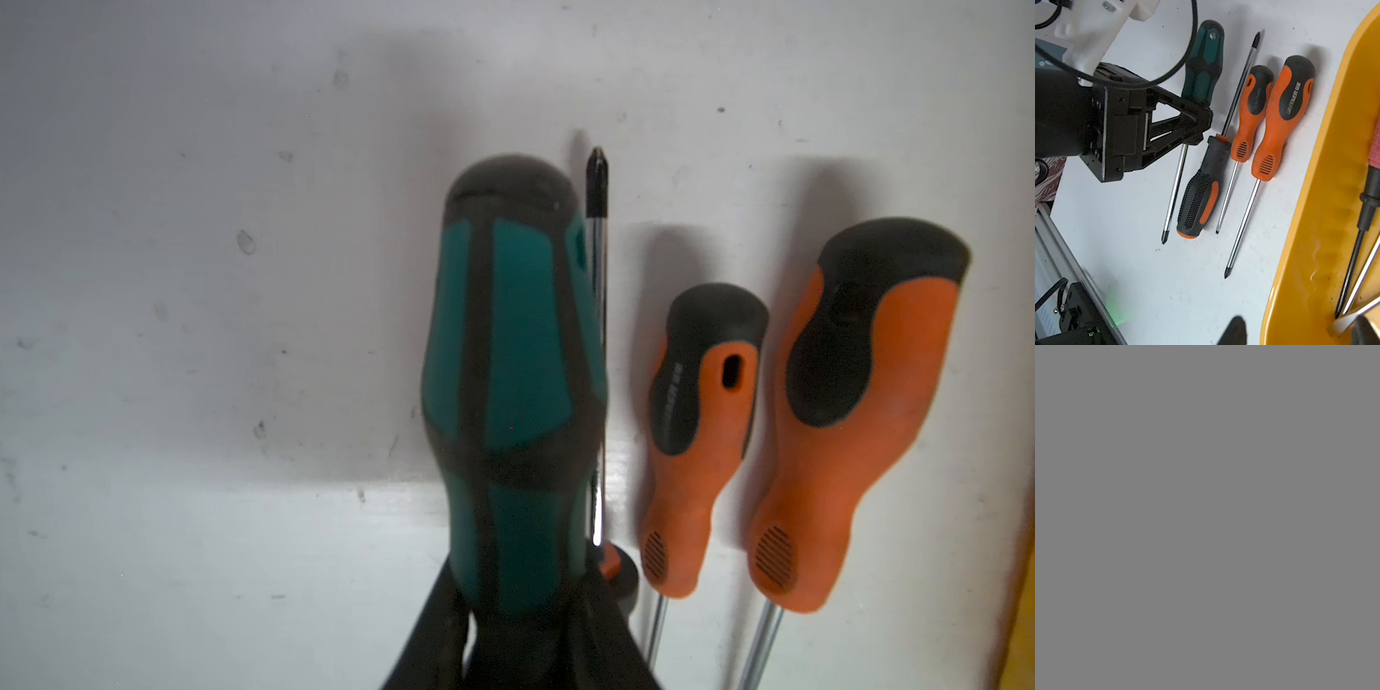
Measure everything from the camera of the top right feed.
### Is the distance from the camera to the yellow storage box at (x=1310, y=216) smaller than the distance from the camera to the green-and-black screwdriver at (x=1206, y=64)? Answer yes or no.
Yes

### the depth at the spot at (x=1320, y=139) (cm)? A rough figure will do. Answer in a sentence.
The estimated depth of the spot at (x=1320, y=139) from the camera is 16 cm.

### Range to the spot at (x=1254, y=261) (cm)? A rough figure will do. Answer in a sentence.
The spot at (x=1254, y=261) sits 28 cm from the camera.

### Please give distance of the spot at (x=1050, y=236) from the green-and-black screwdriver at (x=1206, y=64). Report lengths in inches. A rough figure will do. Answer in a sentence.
The vector from the spot at (x=1050, y=236) to the green-and-black screwdriver at (x=1206, y=64) has a length of 18 in.

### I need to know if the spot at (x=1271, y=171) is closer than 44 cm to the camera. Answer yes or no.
Yes

